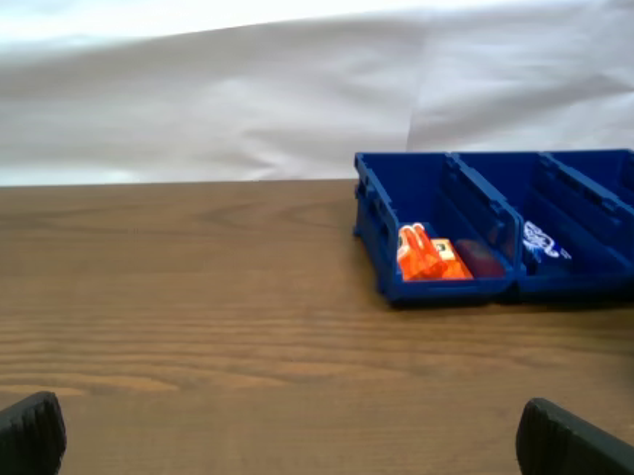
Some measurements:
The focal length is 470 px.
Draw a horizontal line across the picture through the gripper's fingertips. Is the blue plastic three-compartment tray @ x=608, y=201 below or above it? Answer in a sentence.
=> In the picture, the blue plastic three-compartment tray @ x=608, y=201 is above the gripper's fingertips.
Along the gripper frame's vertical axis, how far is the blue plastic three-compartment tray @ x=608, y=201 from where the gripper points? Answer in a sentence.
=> It's 0.060 m down.
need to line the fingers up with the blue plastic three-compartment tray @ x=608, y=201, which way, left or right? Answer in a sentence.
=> I'm going with right.
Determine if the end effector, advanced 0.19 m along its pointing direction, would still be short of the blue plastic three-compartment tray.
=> yes
